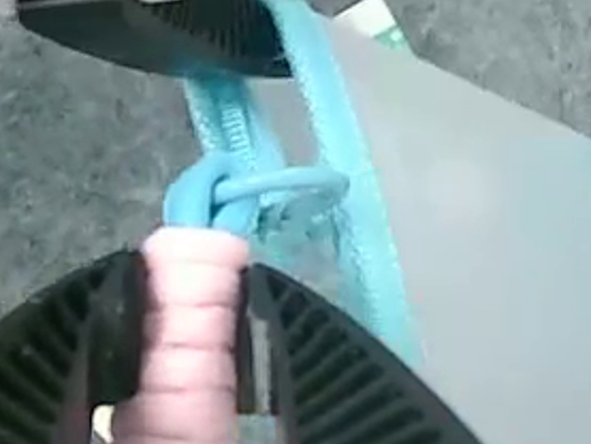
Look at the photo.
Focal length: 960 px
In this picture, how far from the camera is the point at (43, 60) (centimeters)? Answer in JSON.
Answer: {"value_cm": 29.9}
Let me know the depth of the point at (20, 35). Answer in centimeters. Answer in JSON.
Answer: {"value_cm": 29.8}
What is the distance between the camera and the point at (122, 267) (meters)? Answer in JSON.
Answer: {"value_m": 0.128}
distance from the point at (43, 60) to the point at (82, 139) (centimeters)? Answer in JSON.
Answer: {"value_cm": 2.8}
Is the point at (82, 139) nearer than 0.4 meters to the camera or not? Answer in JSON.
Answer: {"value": true}
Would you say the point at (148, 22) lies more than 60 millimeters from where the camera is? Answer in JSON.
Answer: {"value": true}
